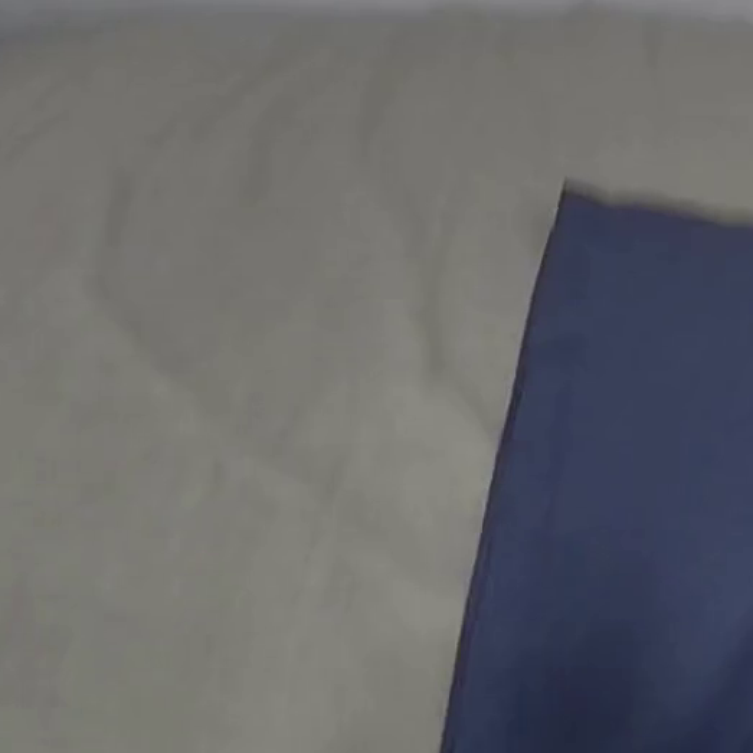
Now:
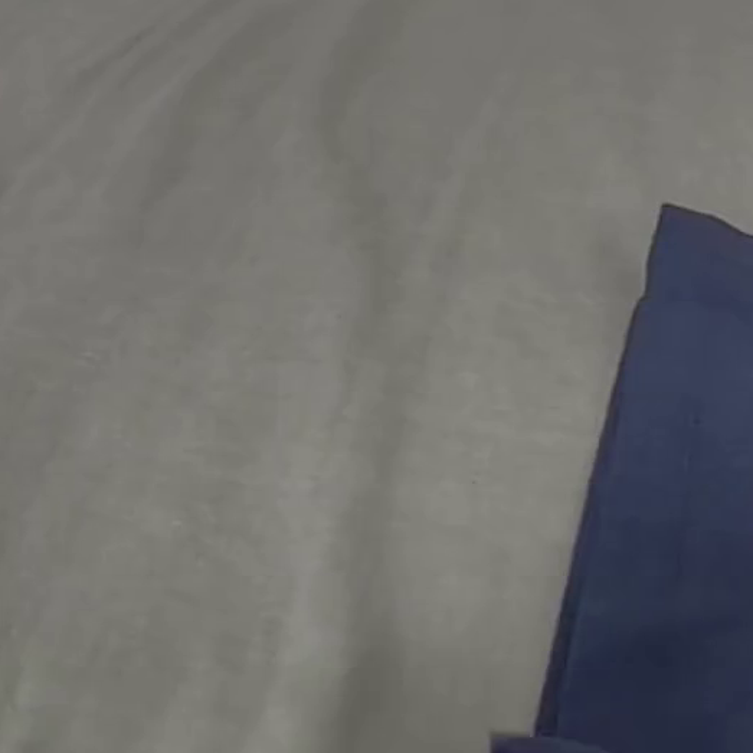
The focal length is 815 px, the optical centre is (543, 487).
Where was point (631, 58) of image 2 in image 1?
[544, 120]
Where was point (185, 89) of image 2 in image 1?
[252, 135]
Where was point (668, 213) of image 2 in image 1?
[567, 188]
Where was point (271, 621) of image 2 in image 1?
[387, 351]
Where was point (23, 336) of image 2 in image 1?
[192, 256]
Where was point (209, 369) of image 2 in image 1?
[326, 264]
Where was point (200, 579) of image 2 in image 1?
[345, 340]
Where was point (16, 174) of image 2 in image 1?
[140, 180]
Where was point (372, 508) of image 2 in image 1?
[432, 309]
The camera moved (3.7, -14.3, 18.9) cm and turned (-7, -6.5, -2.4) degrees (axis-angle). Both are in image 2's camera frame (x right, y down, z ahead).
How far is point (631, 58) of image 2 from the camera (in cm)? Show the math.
Match in image 1: (544, 120)
Lens distortion: too large to triangulate
Depth by eye ≈ 34.5 cm
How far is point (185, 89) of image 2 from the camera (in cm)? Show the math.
Match in image 1: (252, 135)
Lens distortion: too large to triangulate
Depth by eye ≈ 36.0 cm
